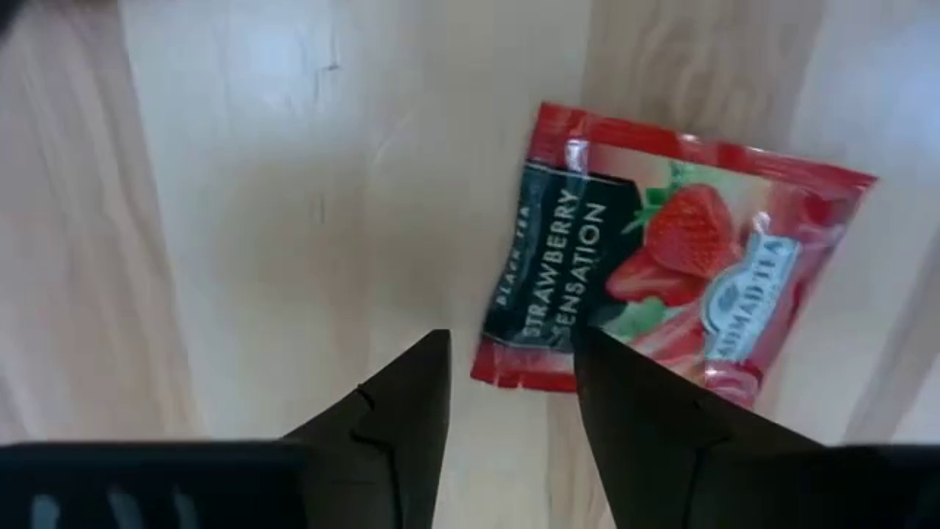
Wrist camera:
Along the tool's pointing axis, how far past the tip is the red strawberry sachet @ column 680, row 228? ~0.005 m
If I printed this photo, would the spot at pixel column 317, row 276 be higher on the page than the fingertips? Yes
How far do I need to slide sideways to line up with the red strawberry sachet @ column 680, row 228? Right: 0.036 m
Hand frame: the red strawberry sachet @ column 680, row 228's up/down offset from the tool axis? Up: 0.028 m
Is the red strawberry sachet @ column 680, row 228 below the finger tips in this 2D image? No
